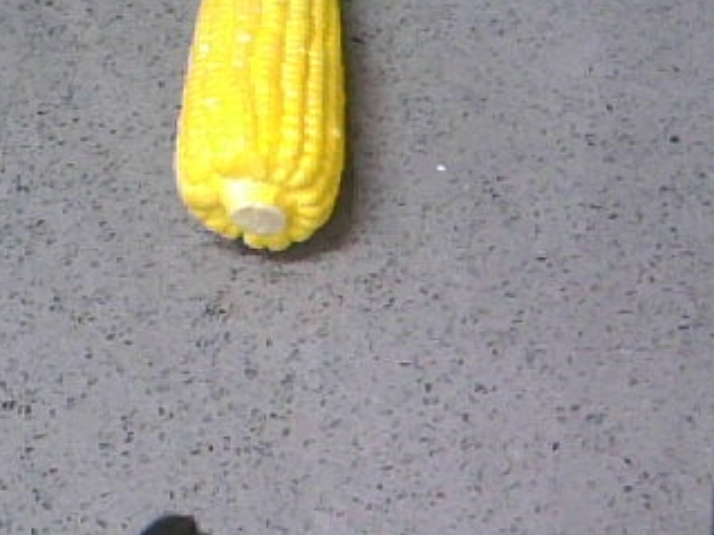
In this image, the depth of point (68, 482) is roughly 0.314 metres.
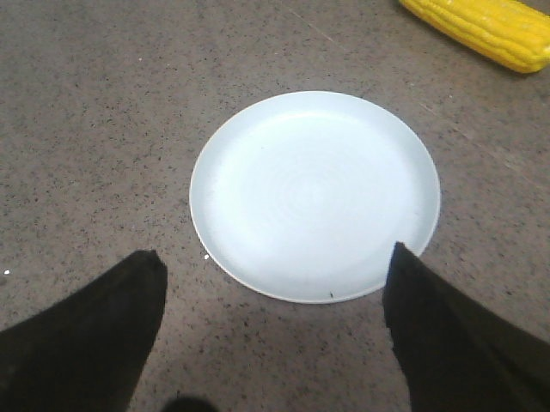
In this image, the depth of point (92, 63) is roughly 0.423 metres.
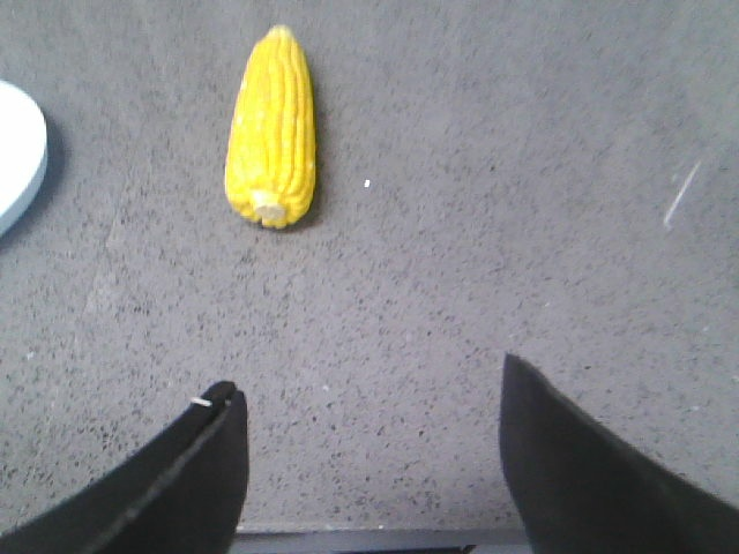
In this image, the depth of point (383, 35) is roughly 0.458 metres.
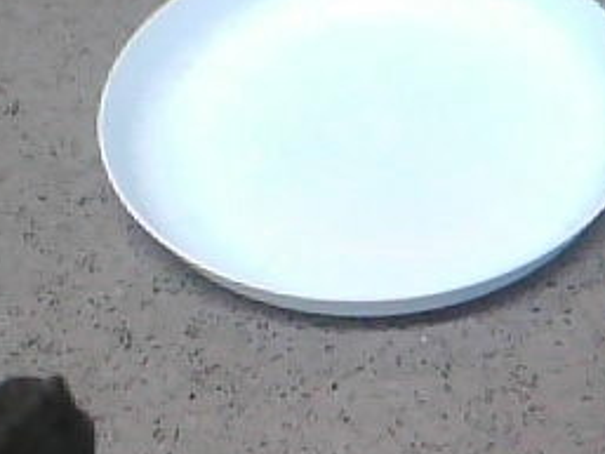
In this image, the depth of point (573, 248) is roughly 0.360 metres.
